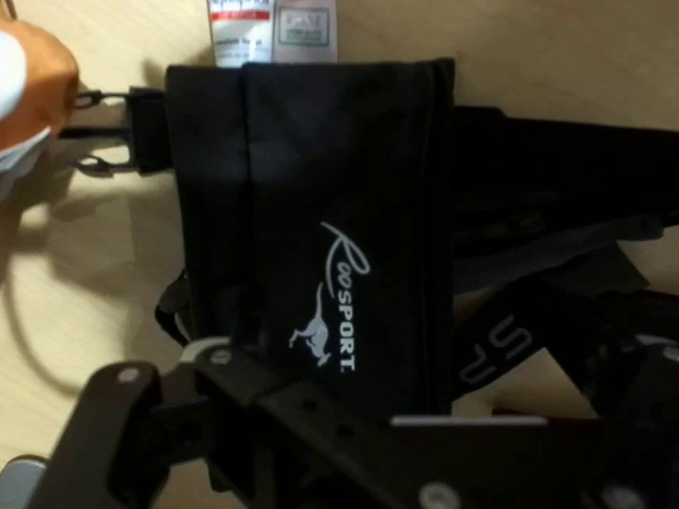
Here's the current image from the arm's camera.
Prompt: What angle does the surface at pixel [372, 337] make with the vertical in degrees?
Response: 81°.

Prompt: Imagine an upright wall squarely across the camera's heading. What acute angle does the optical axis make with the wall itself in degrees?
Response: 17°.

